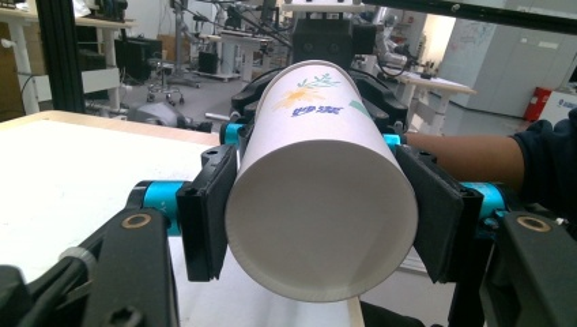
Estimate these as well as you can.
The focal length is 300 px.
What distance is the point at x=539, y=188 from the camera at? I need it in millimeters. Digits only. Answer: 334
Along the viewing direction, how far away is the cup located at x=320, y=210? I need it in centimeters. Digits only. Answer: 7.8
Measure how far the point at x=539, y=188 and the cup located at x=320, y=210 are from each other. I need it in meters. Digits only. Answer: 0.380
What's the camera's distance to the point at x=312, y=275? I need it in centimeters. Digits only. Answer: 8.3
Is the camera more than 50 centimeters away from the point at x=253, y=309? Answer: No
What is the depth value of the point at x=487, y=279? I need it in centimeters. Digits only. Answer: 7.2
